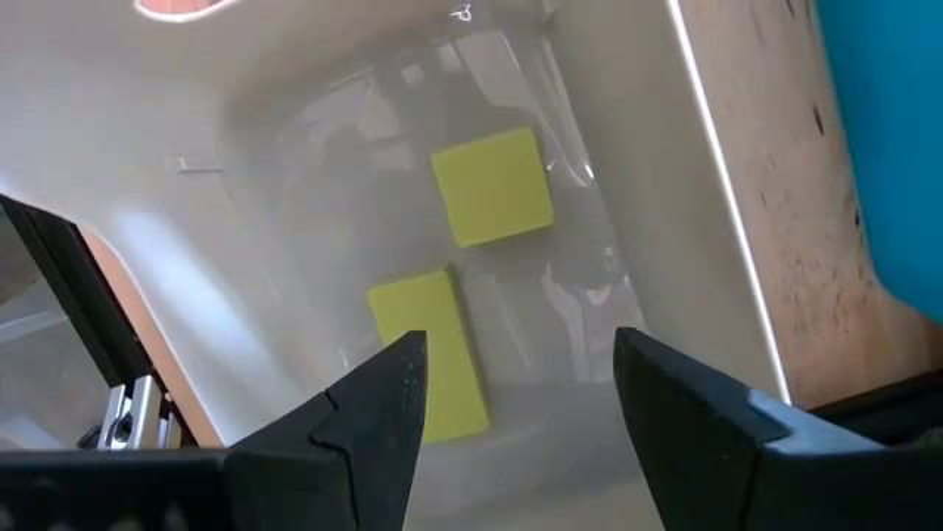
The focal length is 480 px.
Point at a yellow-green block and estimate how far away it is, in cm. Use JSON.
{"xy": [489, 170], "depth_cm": 15.0}
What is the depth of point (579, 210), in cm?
17.7
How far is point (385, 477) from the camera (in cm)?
7.5
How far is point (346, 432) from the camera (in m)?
0.062
